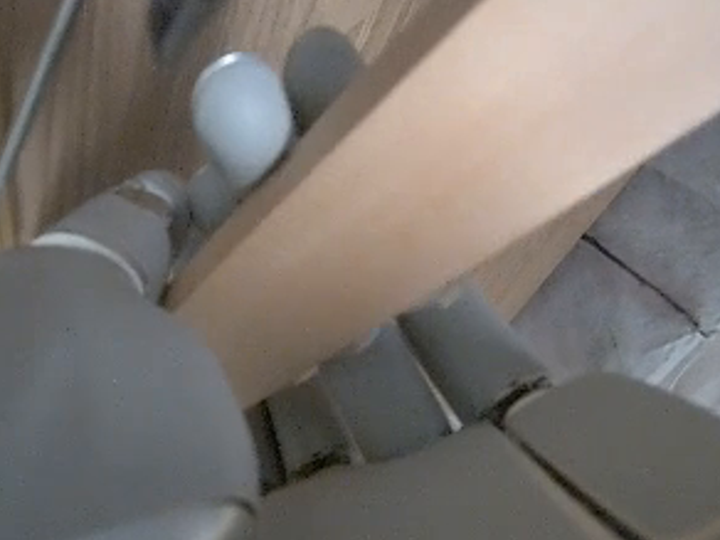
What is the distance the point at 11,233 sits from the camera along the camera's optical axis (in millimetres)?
199

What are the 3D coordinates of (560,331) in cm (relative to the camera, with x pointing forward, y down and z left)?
(56.9, 5.8, -18.6)

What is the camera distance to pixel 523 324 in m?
0.597

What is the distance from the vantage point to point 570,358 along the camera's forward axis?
56.3 centimetres

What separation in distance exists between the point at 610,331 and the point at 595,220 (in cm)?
9.2

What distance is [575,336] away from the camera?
22.03 inches

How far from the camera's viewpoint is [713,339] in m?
0.482

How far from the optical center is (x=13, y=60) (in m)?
0.168

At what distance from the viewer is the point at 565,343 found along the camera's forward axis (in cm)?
56.6

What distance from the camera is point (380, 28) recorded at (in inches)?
10.07

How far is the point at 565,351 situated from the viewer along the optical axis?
22.28 inches

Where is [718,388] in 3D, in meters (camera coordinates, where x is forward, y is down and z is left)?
(0.480, 0.088, -0.272)

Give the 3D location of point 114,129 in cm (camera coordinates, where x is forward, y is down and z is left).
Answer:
(20.3, -5.0, 9.5)
